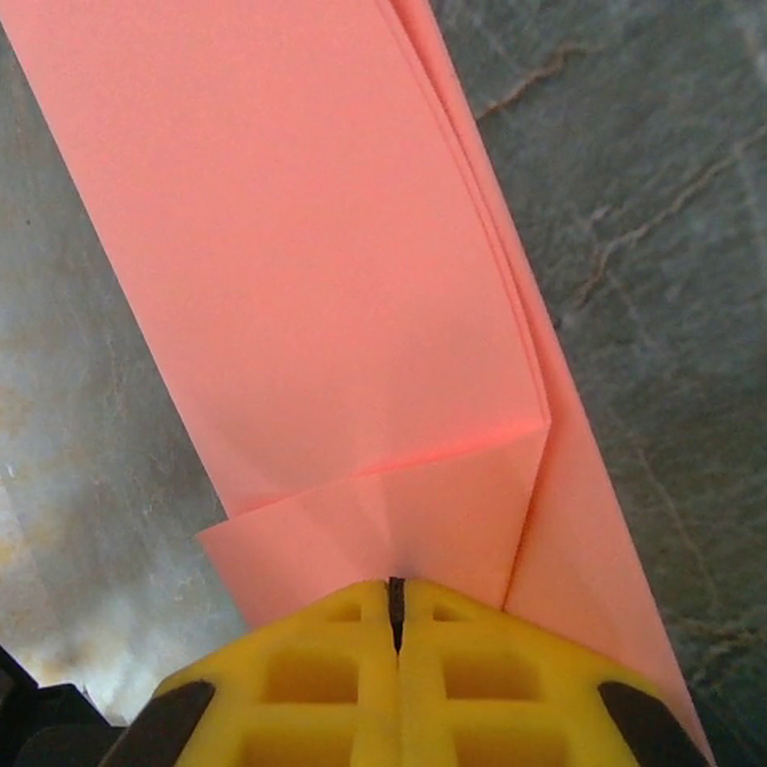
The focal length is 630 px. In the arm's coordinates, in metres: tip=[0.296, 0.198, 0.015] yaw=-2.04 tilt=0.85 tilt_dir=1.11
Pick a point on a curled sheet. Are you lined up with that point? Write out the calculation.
Curled sheet: at (277, 158)
Spot straight below the gripper: (416, 607)
Offset right in the image ≈ -0.028 m
Offset up in the image ≈ 0.061 m
Image right, in the arm's axes = (cos(yaw), sin(yaw)) = (cos(-2.04), sin(-2.04)) = (-0.452, -0.892)
Image up, in the arm's axes = (-sin(yaw), cos(yaw)) = (0.892, -0.452)
Move = offset right × image right + offset up × image up = -0.028 × (-0.452, -0.892) + 0.061 × (0.892, -0.452) = (0.067, -0.003) m
Target = tip + move = (0.296, 0.198) + (0.067, -0.003) = (0.363, 0.195) m
Distance to move = √(0.067² + (-0.003)²) = 0.067 m
Lined up (within 0.02 m)? 0.067 ≥ 0.02, so no
